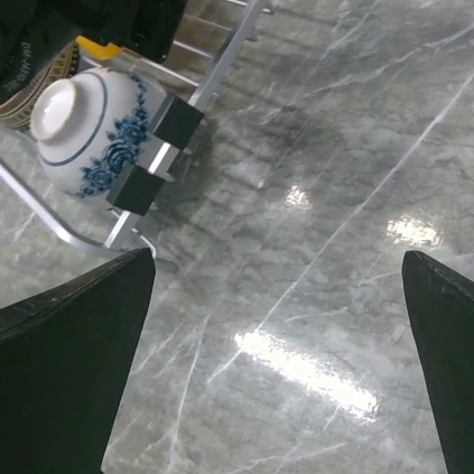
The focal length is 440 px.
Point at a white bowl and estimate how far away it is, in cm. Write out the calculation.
Location: (92, 118)
Edge pixels: (48, 174), (140, 76)
Size in the image = sqrt((140 - 48)**2 + (174 - 76)**2) = 134 px
Real size ~ 9.9 cm
Distance from the camera = focal length * real size / size in the image = 440 * 9.9 / 134 = 32.5 cm
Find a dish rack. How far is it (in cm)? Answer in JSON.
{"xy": [137, 179], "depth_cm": 29.2}
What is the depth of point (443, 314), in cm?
10.9
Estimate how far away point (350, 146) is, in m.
0.31
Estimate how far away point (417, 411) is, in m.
0.25
